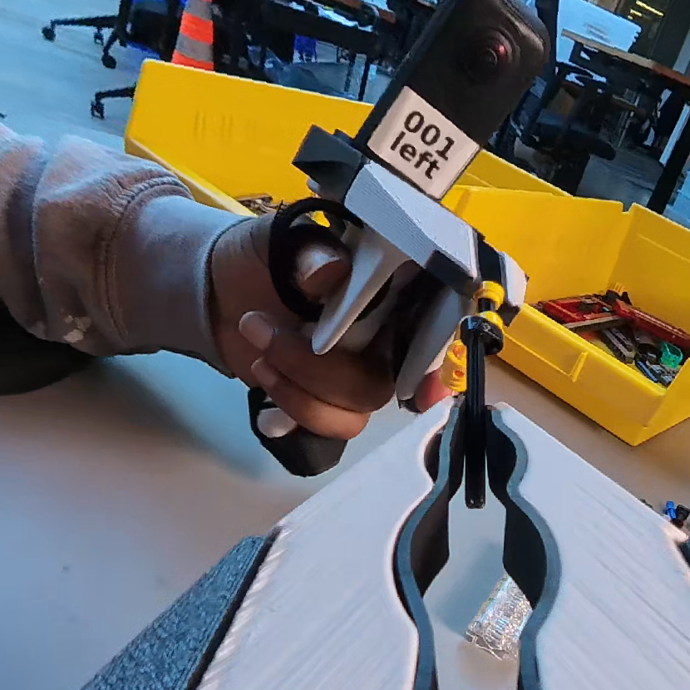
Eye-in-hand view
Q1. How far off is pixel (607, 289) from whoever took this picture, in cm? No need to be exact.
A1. about 71 centimetres

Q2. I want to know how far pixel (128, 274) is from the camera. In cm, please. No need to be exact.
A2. about 34 centimetres

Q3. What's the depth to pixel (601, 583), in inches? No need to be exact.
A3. about 3 inches

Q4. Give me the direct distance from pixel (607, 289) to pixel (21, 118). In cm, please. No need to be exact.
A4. about 280 centimetres

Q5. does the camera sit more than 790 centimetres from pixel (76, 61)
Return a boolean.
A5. false

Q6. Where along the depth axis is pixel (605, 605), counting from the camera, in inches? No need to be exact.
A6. about 3 inches

